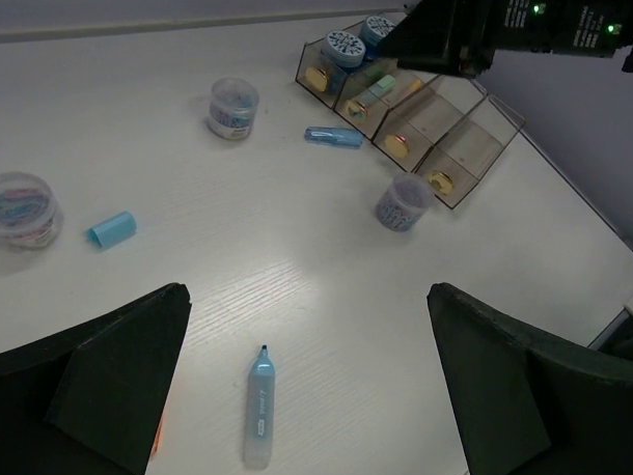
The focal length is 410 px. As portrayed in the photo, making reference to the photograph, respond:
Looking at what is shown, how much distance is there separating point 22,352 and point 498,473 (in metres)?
0.11

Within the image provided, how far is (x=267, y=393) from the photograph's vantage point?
365 millimetres

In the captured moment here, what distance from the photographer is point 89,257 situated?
394mm

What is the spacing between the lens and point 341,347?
421 mm

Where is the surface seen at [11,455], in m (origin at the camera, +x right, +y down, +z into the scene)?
(-0.052, 0.037, 0.069)

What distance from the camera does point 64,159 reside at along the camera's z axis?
443 mm

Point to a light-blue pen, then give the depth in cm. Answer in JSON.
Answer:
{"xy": [259, 419], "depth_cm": 35.2}

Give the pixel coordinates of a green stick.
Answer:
(380, 90)

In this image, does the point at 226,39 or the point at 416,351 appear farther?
the point at 226,39

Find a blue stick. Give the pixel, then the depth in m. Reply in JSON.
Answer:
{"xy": [333, 135], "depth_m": 0.575}

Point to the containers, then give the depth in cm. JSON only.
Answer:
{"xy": [452, 163], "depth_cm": 53.8}

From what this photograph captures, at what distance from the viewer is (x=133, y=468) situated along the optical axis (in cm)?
10.8

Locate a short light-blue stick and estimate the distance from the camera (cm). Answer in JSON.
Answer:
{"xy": [111, 228], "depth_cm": 39.8}

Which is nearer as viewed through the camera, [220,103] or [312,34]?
[220,103]

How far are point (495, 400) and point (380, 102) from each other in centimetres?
52.1

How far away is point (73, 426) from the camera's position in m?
0.08

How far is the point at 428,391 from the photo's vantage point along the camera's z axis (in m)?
0.42

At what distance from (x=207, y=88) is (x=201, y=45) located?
0.10 metres

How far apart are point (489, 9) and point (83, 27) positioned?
540 millimetres

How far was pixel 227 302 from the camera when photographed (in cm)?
41.1

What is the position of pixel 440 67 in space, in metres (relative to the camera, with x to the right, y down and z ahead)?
(0.118, -0.161, 0.386)
